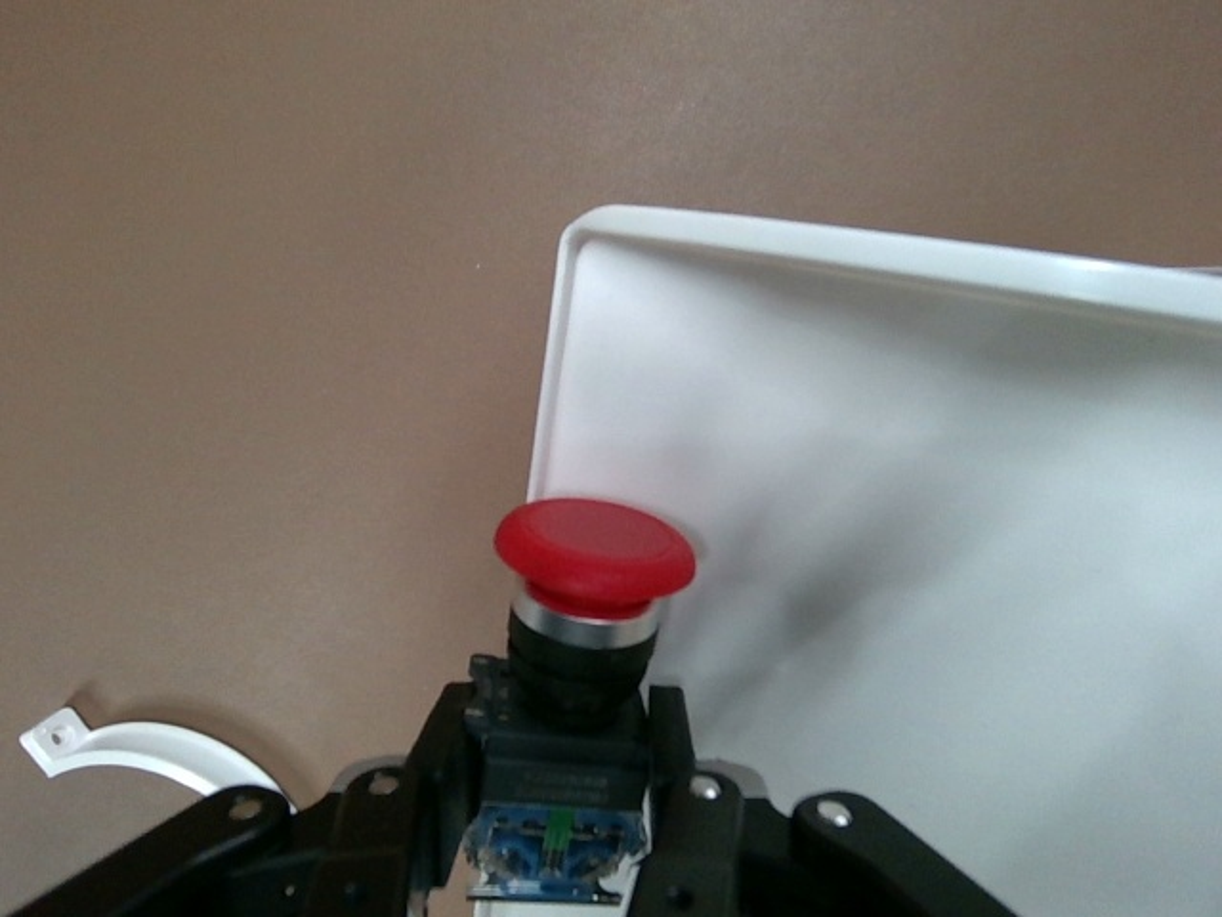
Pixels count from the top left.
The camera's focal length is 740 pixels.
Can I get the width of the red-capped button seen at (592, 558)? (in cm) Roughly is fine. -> 4
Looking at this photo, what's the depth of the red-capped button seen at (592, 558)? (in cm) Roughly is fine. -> 14
